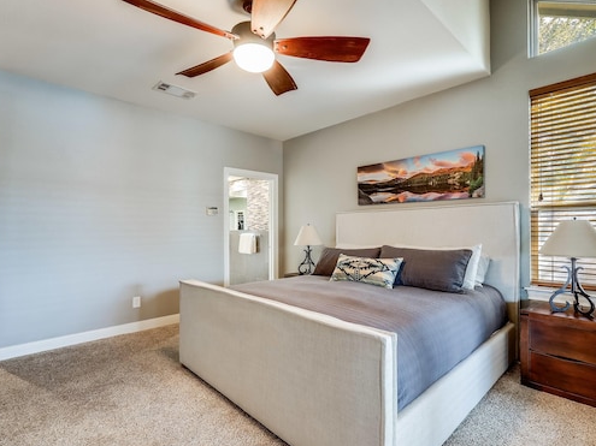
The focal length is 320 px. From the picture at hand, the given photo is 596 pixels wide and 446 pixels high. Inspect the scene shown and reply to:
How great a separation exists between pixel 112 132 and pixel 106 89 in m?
0.43

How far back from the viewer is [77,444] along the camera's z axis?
5.69 feet

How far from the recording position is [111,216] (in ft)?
11.6

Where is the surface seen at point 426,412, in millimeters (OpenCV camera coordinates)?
(599, 881, 1433)

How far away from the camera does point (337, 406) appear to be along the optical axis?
1.35 metres

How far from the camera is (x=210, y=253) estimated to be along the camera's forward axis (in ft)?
14.0

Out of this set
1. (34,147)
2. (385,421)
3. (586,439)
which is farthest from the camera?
(34,147)

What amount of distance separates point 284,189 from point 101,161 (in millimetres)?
2421

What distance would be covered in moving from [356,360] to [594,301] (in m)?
2.23

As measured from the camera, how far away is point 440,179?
3.22 meters

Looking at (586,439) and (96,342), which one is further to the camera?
(96,342)

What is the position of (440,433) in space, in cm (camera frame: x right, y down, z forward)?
(71, 105, 154)

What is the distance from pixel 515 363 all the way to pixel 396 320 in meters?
1.71

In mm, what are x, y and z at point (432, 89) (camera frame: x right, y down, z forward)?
(1357, -1328, 3191)

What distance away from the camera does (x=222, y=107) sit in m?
3.74

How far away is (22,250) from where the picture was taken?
3.03 meters

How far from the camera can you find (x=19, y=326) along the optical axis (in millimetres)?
3024

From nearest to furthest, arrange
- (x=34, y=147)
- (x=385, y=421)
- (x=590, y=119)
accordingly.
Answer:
(x=385, y=421) → (x=590, y=119) → (x=34, y=147)

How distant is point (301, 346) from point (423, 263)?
59.2 inches

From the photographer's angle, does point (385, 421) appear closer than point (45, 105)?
Yes

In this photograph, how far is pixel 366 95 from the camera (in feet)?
10.9

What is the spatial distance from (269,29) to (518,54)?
2261mm

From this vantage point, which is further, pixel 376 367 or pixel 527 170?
pixel 527 170
